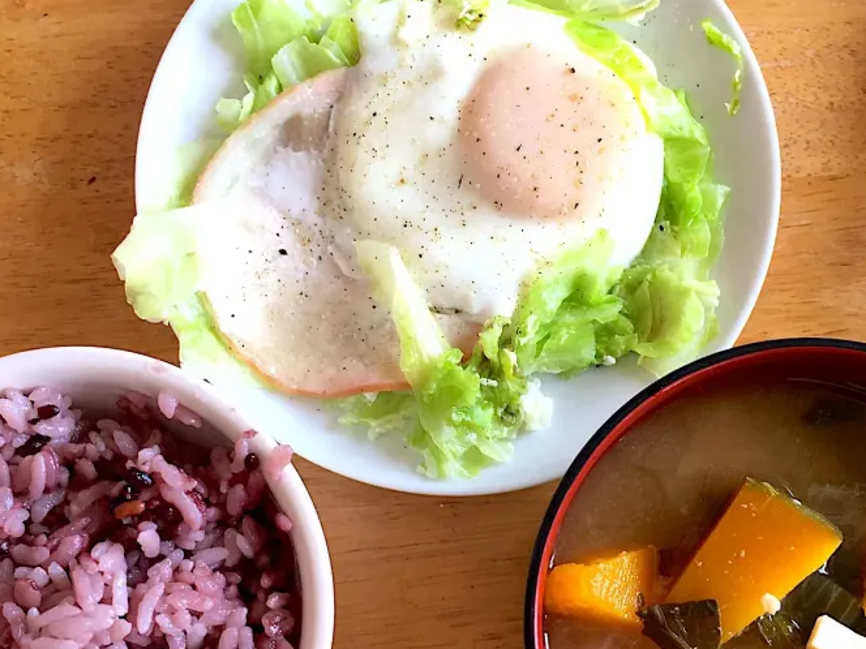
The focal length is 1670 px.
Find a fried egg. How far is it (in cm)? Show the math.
Location: (418, 187)
Edge pixels: (210, 300), (621, 81)
Apparent size = √((621 − 210)² + (300 − 81)²) = 466 px
Real size ≈ 13.1 cm
Distance = focal length × real size / apparent size = 1670 × 13.1 / 466 = 46.9 cm
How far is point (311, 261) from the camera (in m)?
0.478
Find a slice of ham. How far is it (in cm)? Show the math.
Location: (295, 257)
Edge pixels: (256, 114), (334, 395)
Apparent size = √((334 − 256)² + (395 − 114)²) = 292 px
Real size ≈ 8.3 cm
Distance = focal length × real size / apparent size = 1670 × 8.3 / 292 = 47.5 cm
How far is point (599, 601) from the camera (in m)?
0.415
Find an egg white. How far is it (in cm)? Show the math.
Location: (431, 171)
Edge pixels: (352, 72), (624, 265)
Apparent size = √((624 − 352)² + (265 − 72)²) = 334 px
Real size ≈ 9.4 cm
Distance = focal length × real size / apparent size = 1670 × 9.4 / 334 = 47.0 cm
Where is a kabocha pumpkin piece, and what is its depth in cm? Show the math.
Location: (755, 555)
Edge pixels: (665, 601), (814, 511)
Apparent size = √((814 − 665)² + (601 − 511)²) = 174 px
Real size ≈ 4.3 cm
Distance = focal length × real size / apparent size = 1670 × 4.3 / 174 = 41.3 cm
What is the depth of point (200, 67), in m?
0.465
